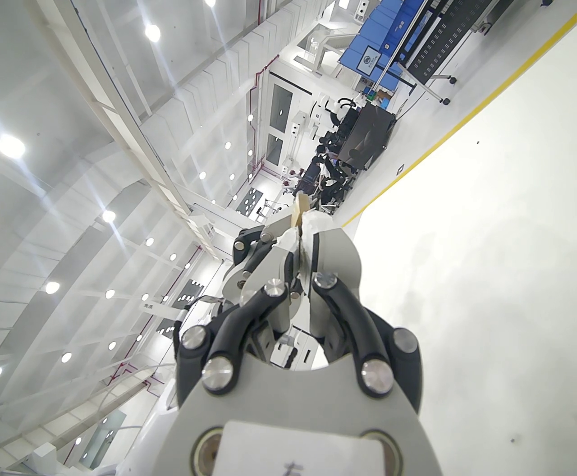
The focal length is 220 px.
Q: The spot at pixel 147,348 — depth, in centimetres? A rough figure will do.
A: Around 634 cm.
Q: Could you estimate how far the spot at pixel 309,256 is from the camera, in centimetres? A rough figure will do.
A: Around 12 cm.
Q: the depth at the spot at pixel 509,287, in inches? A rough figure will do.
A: Around 7 in.
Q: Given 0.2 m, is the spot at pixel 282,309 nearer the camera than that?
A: Yes.
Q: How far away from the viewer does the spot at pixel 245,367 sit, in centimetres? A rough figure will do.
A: Around 7 cm.
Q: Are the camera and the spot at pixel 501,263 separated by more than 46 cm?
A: No.
